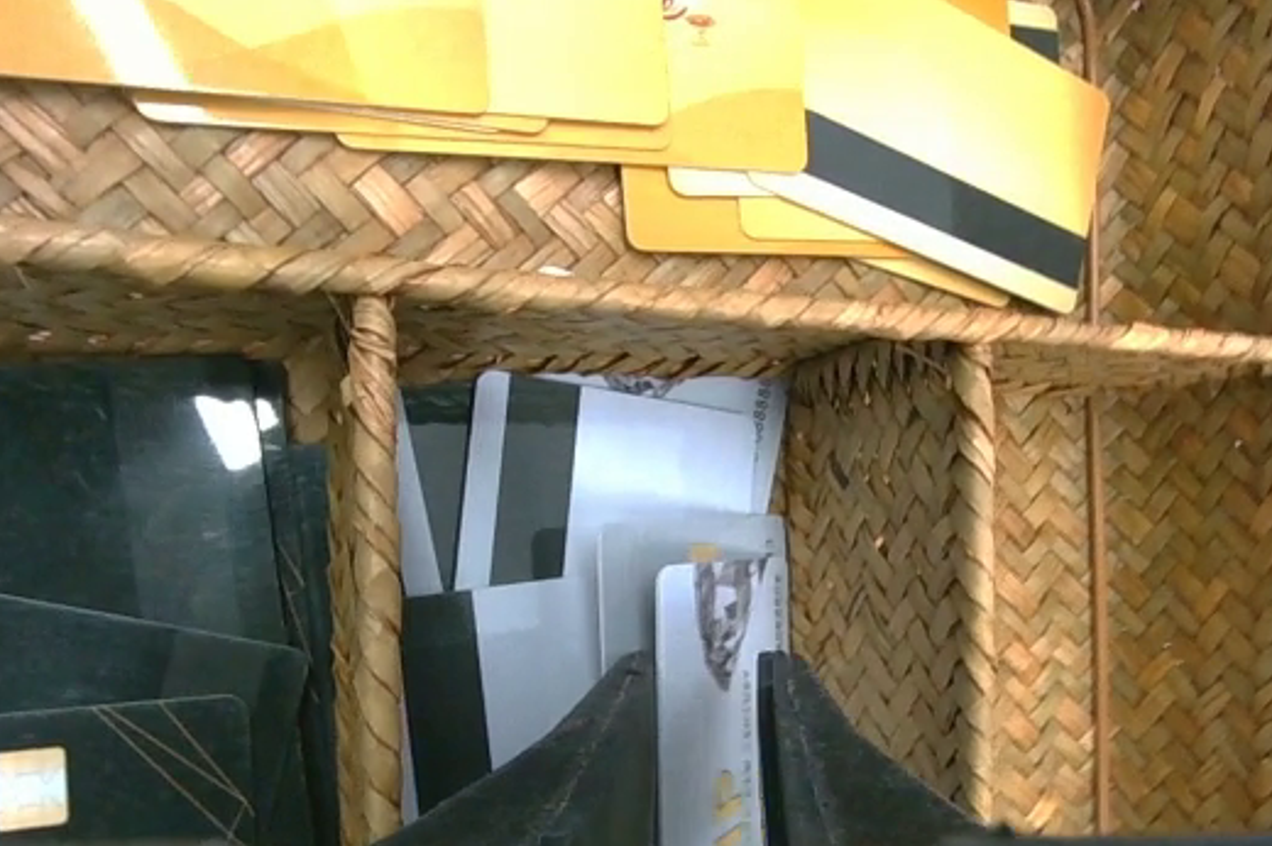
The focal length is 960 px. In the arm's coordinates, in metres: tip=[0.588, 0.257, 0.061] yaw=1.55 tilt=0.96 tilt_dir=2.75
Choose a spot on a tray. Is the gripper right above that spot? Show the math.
Tray: at (889, 519)
Where the gripper would land: (656, 660)
Error right in the picture ≈ 0.033 m
Error up in the picture ≈ 0.024 m
Picture right, in the arm's axes = (cos(yaw), sin(yaw)) = (cos(1.55), sin(1.55)) = (0.021, 1.000)
Picture up, in the arm's axes = (-sin(yaw), cos(yaw)) = (-1.000, 0.021)
Move = error right * picture right + error up * picture up = 0.033 * (0.021, 1.000) + 0.024 * (-1.000, 0.021) = (-0.023, 0.034) m
New position = tip + move = (0.588, 0.257) + (-0.023, 0.034) = (0.565, 0.291) m
Length of the move = sqrt((-0.023)^2 + 0.034^2) = 0.041 m
Lined up (within 0.02 m)? 0.041 >= 0.02, so no
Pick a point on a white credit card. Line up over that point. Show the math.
White credit card: at (722, 764)
Where the gripper would land: (656, 660)
Error right in the picture ≈ 0.012 m
Error up in the picture ≈ -0.020 m
Picture right, in the arm's axes = (cos(yaw), sin(yaw)) = (cos(1.55), sin(1.55)) = (0.021, 1.000)
Picture up, in the arm's axes = (-sin(yaw), cos(yaw)) = (-1.000, 0.021)
Move = error right * picture right + error up * picture up = 0.012 * (0.021, 1.000) + (-0.020) * (-1.000, 0.021) = (0.020, 0.012) m
New position = tip + move = (0.588, 0.257) + (0.020, 0.012) = (0.608, 0.269) m
Length of the move = sqrt(0.020^2 + 0.012^2) = 0.023 m
Lined up before moving (within 0.02 m)? 0.023 >= 0.02, so no
